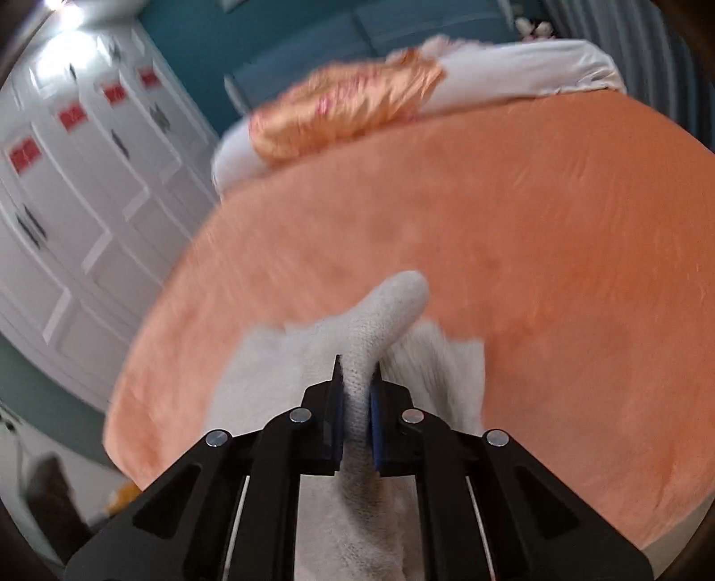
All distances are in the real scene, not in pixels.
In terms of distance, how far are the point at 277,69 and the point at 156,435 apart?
1.96 m

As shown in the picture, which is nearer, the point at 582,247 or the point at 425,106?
the point at 582,247

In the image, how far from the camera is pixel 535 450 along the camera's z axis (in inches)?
6.06

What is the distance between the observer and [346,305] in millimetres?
352

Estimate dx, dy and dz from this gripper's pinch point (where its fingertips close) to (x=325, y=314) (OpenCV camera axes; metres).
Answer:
(-0.041, -0.005, 0.228)

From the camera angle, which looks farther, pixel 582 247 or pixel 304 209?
pixel 304 209

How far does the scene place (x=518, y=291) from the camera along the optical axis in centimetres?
25.1

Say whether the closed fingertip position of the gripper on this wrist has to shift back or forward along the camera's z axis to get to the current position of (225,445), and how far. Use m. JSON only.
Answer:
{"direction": "back", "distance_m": 0.068}

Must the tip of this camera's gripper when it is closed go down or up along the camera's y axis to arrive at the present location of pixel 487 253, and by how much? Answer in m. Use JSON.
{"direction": "up", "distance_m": 0.081}

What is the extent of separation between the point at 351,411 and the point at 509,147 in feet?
1.84

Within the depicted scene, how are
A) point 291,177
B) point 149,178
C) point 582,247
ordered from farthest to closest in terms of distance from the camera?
point 149,178 > point 291,177 > point 582,247

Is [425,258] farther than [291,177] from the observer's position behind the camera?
No

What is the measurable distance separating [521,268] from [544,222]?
89mm

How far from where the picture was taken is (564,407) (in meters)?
0.16

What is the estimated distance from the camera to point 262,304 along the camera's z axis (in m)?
0.44

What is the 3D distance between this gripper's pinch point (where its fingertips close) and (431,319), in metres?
0.17

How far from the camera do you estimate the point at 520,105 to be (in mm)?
557

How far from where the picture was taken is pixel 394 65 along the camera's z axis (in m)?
0.71

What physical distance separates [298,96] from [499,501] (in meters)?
1.14

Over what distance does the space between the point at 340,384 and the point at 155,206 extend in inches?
70.77

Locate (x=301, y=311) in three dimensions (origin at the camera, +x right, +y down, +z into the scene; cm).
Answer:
(-7.8, 3.0, 38.2)

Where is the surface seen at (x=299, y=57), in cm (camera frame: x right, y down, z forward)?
(-36.5, -147.5, 124.5)

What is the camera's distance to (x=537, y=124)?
45.3 centimetres

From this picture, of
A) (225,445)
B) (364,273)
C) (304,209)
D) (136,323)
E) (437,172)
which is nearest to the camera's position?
(225,445)

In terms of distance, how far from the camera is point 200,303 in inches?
21.74

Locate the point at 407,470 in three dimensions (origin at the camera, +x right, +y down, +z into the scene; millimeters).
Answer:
(14, 51, 65)

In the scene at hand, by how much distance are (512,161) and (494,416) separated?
0.43 metres
